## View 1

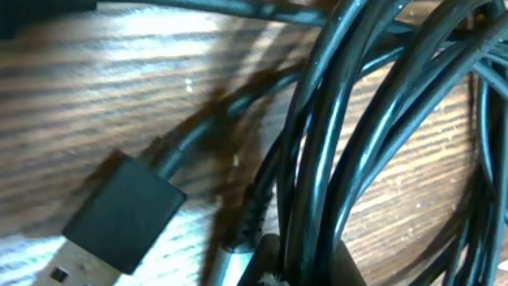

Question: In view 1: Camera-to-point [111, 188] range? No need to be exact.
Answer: 87 mm

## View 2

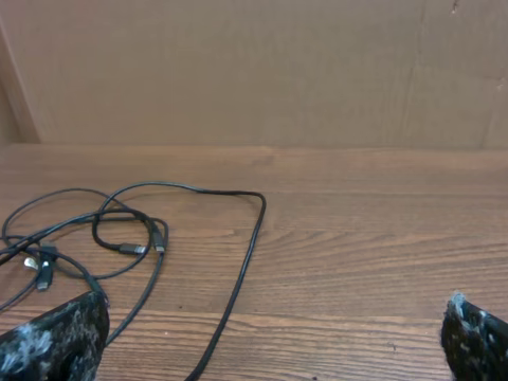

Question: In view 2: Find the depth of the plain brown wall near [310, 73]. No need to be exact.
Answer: 554 mm

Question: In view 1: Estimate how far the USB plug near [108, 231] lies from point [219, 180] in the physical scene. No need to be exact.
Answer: 28 mm

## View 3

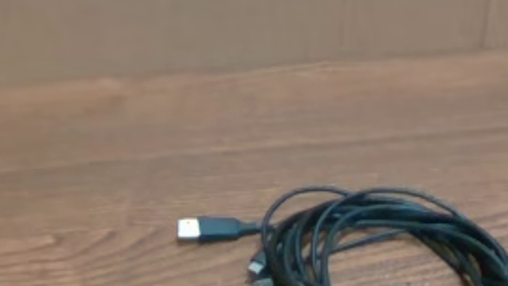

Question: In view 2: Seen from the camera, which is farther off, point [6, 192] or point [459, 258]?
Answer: point [6, 192]

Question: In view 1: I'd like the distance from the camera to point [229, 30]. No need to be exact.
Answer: 87 mm

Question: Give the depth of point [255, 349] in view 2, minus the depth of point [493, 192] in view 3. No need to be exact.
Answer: -153 mm

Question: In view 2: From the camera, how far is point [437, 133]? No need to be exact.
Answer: 574 mm

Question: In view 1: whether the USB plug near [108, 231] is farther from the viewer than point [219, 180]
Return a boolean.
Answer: false

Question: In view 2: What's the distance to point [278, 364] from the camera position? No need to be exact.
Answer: 259 mm

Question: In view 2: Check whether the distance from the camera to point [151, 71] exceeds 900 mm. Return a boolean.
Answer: false

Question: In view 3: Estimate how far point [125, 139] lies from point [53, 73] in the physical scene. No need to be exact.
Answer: 148 mm

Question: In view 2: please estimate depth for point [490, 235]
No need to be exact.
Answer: 372 mm

